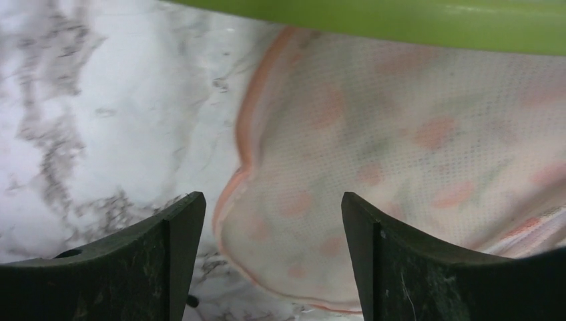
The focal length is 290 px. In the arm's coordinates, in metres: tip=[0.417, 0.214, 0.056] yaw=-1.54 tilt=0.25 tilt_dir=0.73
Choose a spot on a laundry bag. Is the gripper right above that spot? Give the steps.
Laundry bag: pixel (421, 126)
Spot straight below the gripper: (283, 151)
Error right in the picture ≈ 0.077 m
Error up in the picture ≈ 0.024 m
Picture right, in the arm's axes = (cos(yaw), sin(yaw)) = (cos(-1.54), sin(-1.54)) = (0.031, -1.000)
Picture up, in the arm's axes = (-sin(yaw), cos(yaw)) = (1.000, 0.031)
Move = error right · picture right + error up · picture up = 0.077 · (0.031, -1.000) + 0.024 · (1.000, 0.031) = (0.026, -0.076) m
Goal = tip + move = (0.417, 0.214) + (0.026, -0.076) = (0.443, 0.138) m
Length of the move = √(0.026² + (-0.076)²) = 0.080 m
Lined up (within 0.02 m)? 0.080 ≥ 0.02, so no
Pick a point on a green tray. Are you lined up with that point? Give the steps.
Green tray: pixel (512, 26)
Spot straight below the gripper: (283, 151)
Error right in the picture ≈ 0.097 m
Error up in the picture ≈ 0.076 m
Picture right, in the arm's axes = (cos(yaw), sin(yaw)) = (cos(-1.54), sin(-1.54)) = (0.031, -1.000)
Picture up, in the arm's axes = (-sin(yaw), cos(yaw)) = (1.000, 0.031)
Move = error right · picture right + error up · picture up = 0.097 · (0.031, -1.000) + 0.076 · (1.000, 0.031) = (0.079, -0.095) m
Goal = tip + move = (0.417, 0.214) + (0.079, -0.095) = (0.496, 0.119) m
Length of the move = √(0.079² + (-0.095)²) = 0.124 m
Lined up (within 0.02 m)? 0.124 ≥ 0.02, so no
